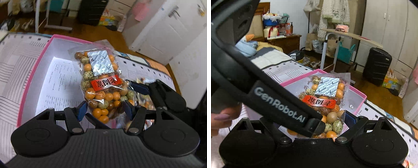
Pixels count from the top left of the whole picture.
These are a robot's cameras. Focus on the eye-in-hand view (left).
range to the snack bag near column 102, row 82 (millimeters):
153
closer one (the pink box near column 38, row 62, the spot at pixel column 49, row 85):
pink box near column 38, row 62
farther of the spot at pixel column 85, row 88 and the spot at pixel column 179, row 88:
spot at pixel column 179, row 88
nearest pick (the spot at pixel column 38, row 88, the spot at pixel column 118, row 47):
spot at pixel column 38, row 88
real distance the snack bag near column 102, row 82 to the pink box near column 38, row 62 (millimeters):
180
